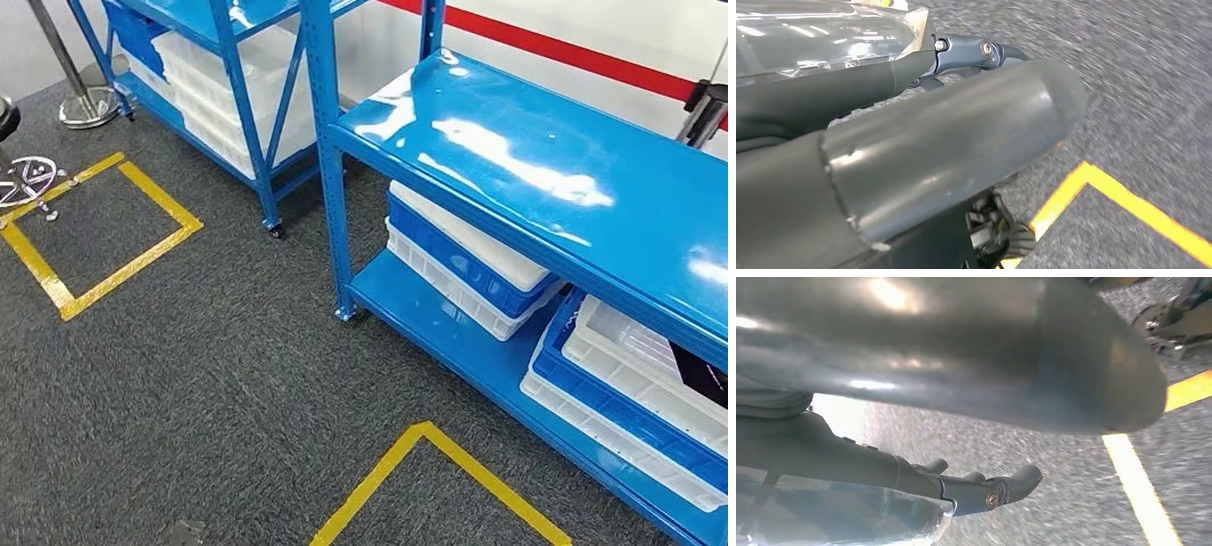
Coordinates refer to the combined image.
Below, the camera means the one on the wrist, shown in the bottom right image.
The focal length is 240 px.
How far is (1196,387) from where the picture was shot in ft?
1.580

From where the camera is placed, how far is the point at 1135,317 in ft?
1.808

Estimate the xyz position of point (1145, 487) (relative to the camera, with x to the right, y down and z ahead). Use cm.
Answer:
(38.5, 16.2, 53.5)

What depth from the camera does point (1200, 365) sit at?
1.577 ft

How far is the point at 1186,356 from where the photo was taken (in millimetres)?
496

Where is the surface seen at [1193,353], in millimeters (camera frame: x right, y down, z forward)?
(450, -125, 489)

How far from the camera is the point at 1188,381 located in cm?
49.1

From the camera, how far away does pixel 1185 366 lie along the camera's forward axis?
1.629 ft

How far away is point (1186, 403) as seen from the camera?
0.491 m

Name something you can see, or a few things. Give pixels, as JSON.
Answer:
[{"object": "bag", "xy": [848, 518]}]

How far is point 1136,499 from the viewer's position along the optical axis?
1.782 feet
